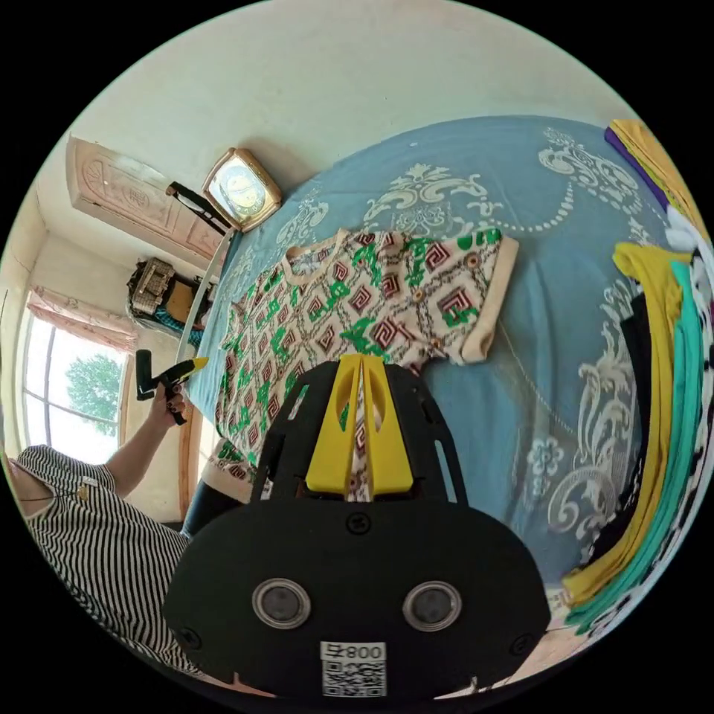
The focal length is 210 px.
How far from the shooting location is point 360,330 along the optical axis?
0.946 feet

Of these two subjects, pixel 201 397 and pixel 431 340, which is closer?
pixel 431 340

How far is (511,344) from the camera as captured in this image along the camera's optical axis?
0.580 ft

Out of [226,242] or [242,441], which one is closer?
[242,441]

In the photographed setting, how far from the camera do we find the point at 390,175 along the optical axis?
0.35 m

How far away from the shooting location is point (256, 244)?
69.6 cm

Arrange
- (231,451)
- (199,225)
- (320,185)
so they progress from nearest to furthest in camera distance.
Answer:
(231,451) < (320,185) < (199,225)

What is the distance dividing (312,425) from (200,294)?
104.4cm

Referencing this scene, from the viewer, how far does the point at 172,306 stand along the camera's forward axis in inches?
64.41

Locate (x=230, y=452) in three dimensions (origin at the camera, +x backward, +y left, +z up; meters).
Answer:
(-0.425, 0.301, -0.215)

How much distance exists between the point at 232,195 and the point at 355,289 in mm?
909

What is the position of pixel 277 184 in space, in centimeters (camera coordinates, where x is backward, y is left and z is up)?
(-64.7, 32.2, 74.0)

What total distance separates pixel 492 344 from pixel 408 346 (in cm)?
9.2

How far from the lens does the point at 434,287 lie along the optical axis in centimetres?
23.4

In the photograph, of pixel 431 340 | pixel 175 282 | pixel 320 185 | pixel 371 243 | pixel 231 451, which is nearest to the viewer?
pixel 431 340

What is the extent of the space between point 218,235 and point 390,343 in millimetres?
1649

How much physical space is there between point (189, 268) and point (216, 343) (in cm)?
169.0

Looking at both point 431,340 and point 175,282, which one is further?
point 175,282

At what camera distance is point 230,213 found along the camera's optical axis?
2.505 ft

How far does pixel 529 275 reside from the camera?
6.89 inches

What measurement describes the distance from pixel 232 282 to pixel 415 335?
0.82 m

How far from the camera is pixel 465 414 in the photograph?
0.19 m

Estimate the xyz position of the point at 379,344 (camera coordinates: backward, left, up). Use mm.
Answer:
(-268, -32, 24)
